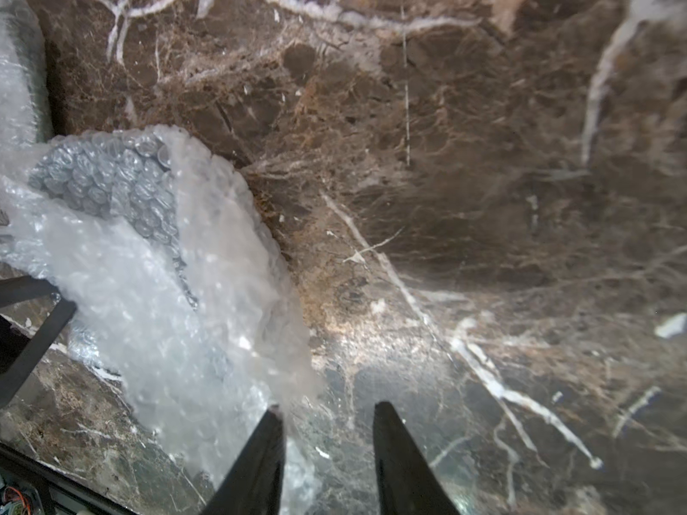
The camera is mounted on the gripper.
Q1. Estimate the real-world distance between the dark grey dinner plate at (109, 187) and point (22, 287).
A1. 0.094 m

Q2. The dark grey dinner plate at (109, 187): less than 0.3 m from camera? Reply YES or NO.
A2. YES

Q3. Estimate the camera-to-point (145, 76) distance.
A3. 0.160 m

